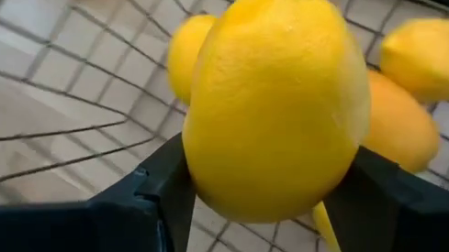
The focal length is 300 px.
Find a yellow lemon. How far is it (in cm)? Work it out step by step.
Location: (275, 132)
Opposite edges: (192, 85), (367, 120)
Size in pixels = sqrt((367 - 192)^2 + (120 - 85)^2) = 178 px
Actual size: about 4.6 cm
Distance from the camera = focal length * actual size / size in pixels = 300 * 4.6 / 178 = 7.8 cm
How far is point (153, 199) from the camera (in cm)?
6.1
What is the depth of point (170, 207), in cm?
6.8
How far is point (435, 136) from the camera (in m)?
0.16
